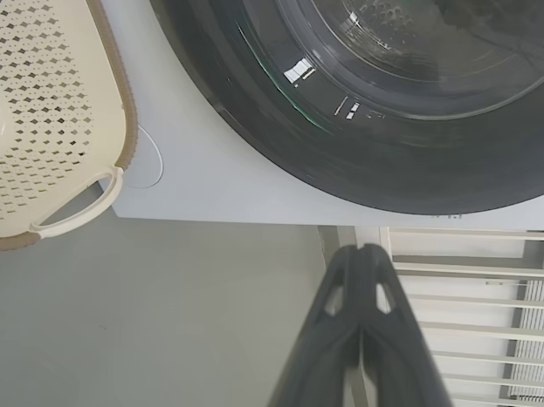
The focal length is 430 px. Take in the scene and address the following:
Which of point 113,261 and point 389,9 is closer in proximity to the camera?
point 389,9

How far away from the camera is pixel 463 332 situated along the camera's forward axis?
5.667ft

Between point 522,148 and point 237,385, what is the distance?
32.94 inches

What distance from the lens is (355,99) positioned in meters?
0.399

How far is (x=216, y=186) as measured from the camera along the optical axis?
53.1 centimetres

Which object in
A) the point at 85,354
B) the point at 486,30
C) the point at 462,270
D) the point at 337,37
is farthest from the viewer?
the point at 462,270

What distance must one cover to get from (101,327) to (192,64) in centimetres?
40.8

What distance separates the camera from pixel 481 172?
1.184 ft

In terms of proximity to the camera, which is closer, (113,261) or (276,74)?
(276,74)

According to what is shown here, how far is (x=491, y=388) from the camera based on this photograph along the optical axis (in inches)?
75.33

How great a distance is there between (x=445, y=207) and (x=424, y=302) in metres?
1.519

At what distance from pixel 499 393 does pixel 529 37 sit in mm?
2130

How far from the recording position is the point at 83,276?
1.973 feet

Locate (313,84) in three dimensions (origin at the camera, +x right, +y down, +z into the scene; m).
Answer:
(0.038, -0.111, 0.394)

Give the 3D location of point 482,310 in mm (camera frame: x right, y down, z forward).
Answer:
(892, 471, 1687)

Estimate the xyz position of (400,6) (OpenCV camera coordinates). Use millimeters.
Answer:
(116, -182, 367)

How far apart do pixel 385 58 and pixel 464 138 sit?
110 mm

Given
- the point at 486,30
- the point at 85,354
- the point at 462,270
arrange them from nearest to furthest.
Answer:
the point at 486,30
the point at 85,354
the point at 462,270

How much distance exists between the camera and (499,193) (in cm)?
36.3

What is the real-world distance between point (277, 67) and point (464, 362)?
195.6 cm

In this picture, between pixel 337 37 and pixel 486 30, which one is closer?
pixel 486 30

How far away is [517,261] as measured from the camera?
5.001 feet

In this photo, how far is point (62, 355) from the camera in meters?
0.576
